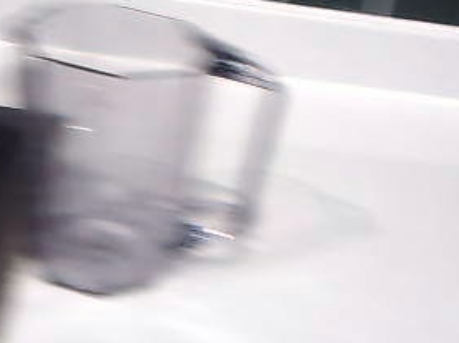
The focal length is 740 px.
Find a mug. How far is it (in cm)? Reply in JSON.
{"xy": [135, 146], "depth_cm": 27.7}
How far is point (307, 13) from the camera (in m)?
0.533
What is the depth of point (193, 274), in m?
0.324
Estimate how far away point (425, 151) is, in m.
0.475
